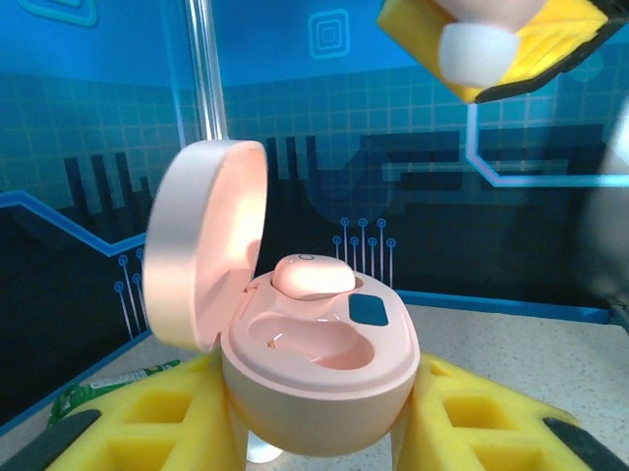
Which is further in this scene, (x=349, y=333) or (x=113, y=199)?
(x=113, y=199)

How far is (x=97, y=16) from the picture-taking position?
0.56 meters

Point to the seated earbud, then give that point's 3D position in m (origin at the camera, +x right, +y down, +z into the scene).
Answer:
(313,276), at (0.000, 0.010, 0.092)

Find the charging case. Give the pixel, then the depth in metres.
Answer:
(316, 388), 0.060 metres

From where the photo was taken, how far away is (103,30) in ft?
1.88

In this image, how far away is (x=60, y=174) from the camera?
0.52 m

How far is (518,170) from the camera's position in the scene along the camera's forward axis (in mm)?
628

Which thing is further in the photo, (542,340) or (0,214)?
(542,340)

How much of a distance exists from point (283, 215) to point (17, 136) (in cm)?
46.5

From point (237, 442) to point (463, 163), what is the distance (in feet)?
2.17

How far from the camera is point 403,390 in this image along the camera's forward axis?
0.07 m

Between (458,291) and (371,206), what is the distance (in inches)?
9.08

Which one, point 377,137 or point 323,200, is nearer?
point 377,137

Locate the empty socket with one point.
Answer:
[295, 341]

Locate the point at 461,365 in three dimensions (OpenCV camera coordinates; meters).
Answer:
(0.194, 0.172, 0.501)

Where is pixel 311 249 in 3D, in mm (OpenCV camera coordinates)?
(-7, 31, 811)

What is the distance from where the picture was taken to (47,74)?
19.75 inches

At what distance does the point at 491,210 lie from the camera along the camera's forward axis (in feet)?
2.17

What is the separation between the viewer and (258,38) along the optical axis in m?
0.72

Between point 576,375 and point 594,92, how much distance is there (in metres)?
0.41
